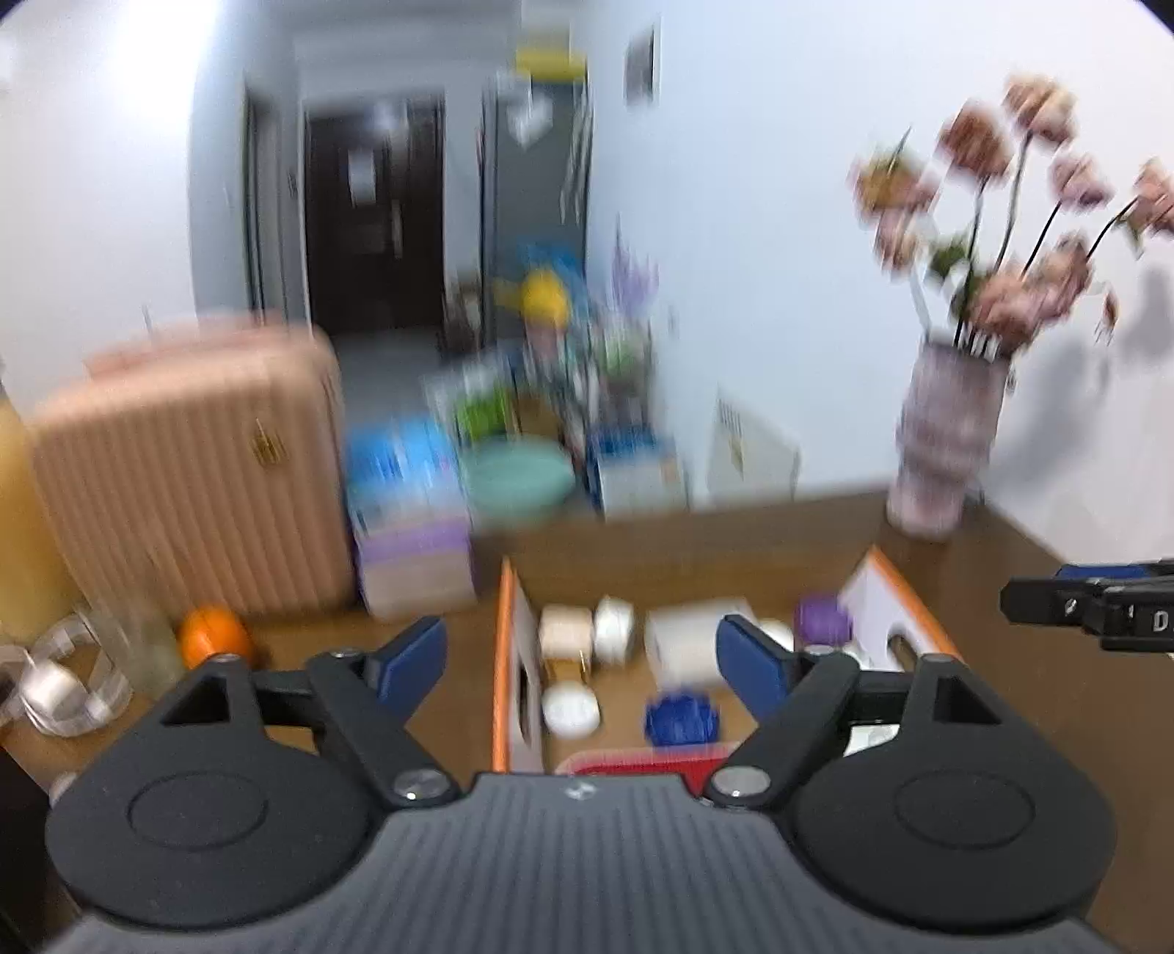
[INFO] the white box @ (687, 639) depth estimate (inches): 15.7
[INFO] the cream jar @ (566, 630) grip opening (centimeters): 4.1
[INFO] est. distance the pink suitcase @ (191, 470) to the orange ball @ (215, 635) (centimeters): 13.1
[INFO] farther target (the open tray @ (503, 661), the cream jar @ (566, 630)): cream jar
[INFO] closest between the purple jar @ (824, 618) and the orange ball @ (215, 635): orange ball
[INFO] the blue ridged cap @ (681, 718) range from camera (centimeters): 35.4
